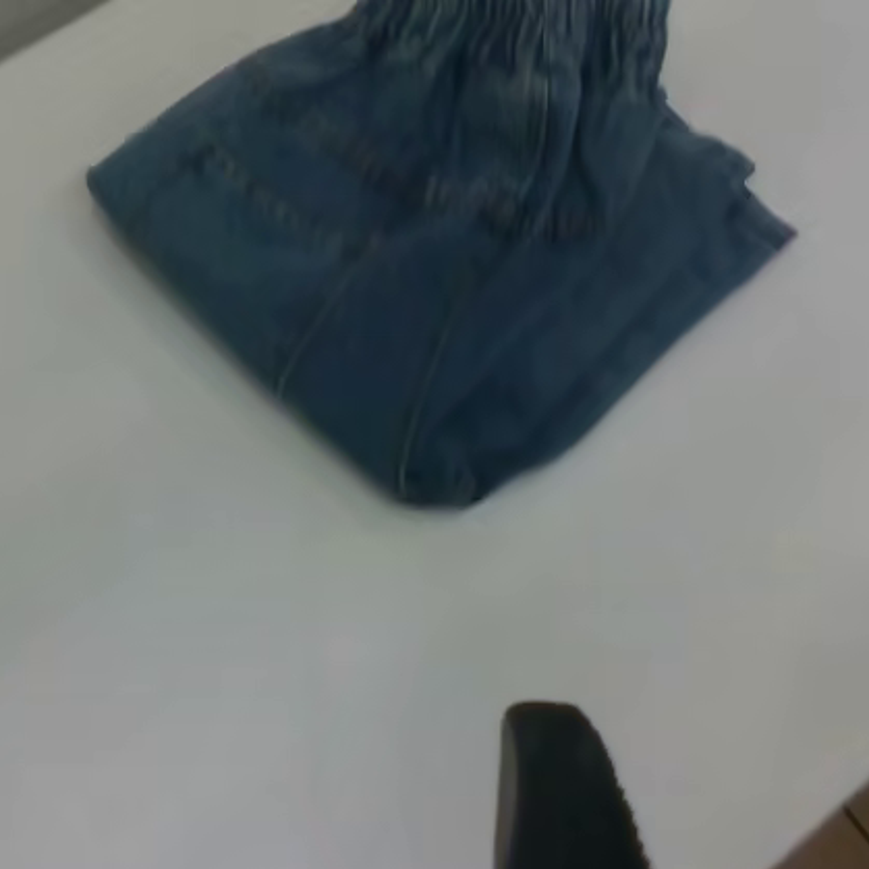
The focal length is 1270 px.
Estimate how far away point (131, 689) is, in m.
0.57
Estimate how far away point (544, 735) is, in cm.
11.6
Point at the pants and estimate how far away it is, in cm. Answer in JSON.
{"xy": [438, 270], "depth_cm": 62.3}
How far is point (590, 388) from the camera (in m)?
0.62
